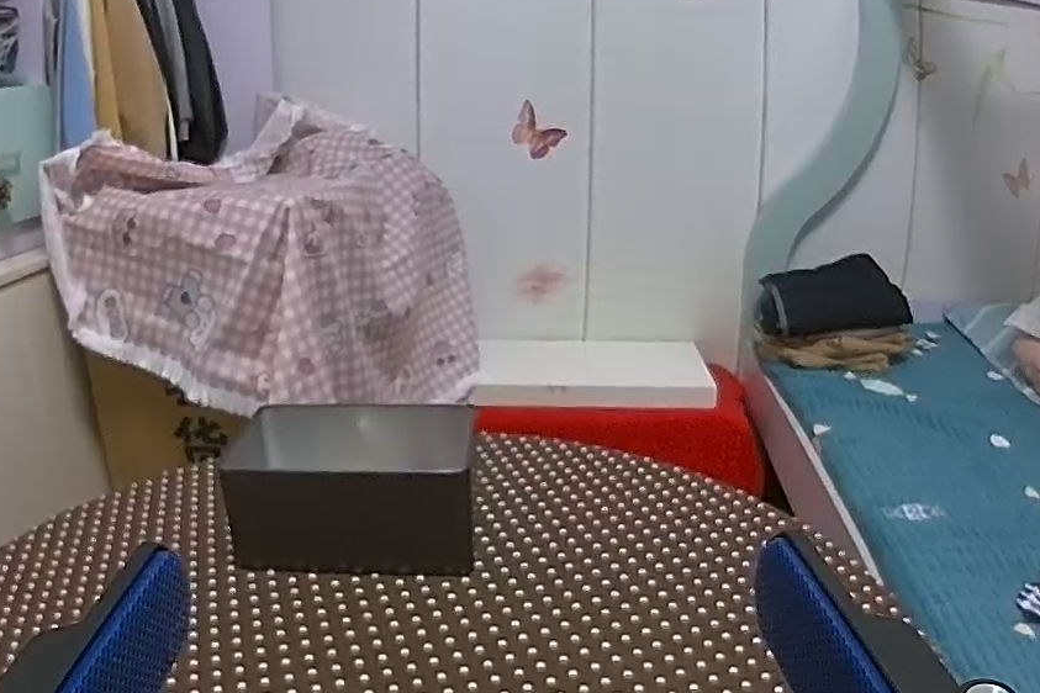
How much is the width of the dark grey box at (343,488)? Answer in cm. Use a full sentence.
The breadth of the dark grey box at (343,488) is about 14.2 cm.
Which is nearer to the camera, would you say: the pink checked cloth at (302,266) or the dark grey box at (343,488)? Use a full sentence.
Depth-wise, of the pink checked cloth at (302,266) and the dark grey box at (343,488), the nearer is the dark grey box.
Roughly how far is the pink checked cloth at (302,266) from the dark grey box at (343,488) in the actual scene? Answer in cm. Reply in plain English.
Straight-line distance, the pink checked cloth at (302,266) to the dark grey box at (343,488): 71.1 cm.
